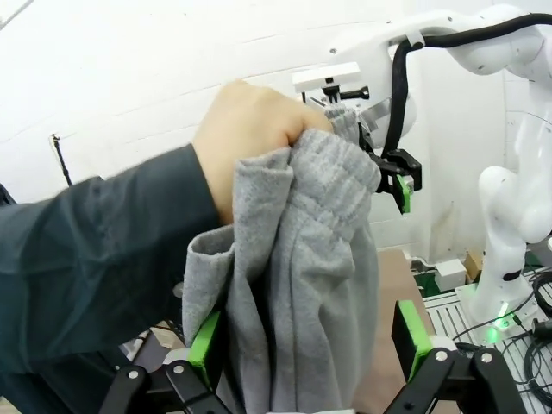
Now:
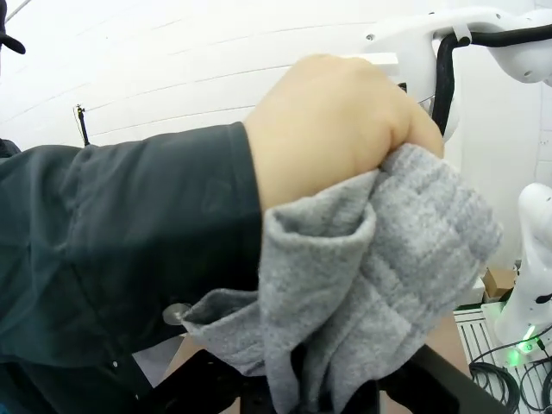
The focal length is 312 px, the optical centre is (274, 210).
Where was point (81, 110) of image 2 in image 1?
[56, 139]
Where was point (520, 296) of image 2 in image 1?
[489, 275]
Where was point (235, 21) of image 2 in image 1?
[196, 39]
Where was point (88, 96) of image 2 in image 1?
[62, 124]
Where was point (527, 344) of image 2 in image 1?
[503, 321]
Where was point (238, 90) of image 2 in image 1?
[205, 106]
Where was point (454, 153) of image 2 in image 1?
[418, 143]
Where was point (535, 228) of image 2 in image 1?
[493, 209]
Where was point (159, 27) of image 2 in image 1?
[124, 50]
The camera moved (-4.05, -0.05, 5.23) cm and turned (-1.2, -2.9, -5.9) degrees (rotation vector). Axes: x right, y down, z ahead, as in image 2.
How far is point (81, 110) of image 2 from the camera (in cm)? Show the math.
In image 1: (56, 139)
Lens distortion: too large to triangulate
Depth ≈ 146.0 cm
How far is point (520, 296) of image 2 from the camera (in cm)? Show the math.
In image 1: (489, 275)
Lens distortion: too large to triangulate
Depth ≈ 55.3 cm
